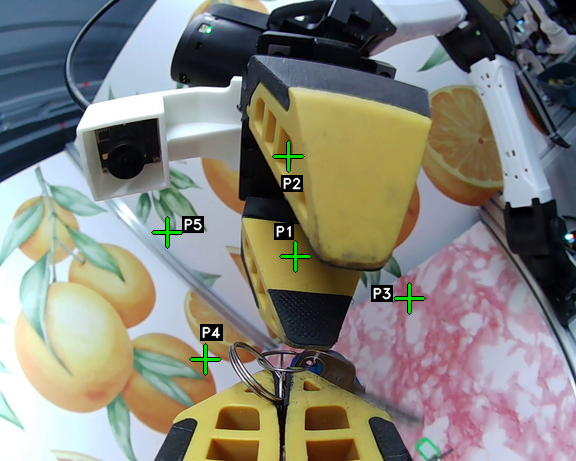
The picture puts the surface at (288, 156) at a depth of 0.077 m.
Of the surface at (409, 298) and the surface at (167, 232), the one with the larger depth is the surface at (167, 232).
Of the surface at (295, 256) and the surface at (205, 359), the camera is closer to the surface at (295, 256).
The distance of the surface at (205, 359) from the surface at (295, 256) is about 0.751 m.
